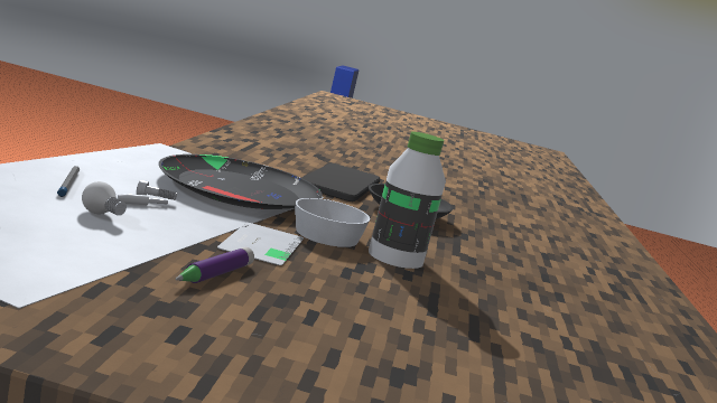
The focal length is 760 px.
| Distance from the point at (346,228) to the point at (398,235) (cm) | 5 cm |
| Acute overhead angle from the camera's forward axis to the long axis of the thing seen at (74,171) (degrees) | 15° |
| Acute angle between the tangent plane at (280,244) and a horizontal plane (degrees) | 0° |
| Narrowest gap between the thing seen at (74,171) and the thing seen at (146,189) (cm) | 5 cm |
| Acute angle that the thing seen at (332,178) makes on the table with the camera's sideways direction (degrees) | 76° |
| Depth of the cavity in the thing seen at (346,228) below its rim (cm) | 2 cm |
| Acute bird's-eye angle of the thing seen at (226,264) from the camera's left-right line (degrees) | 64° |
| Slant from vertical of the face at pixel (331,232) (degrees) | 14° |
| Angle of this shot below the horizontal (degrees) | 14° |
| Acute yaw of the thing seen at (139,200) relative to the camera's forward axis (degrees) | 58° |
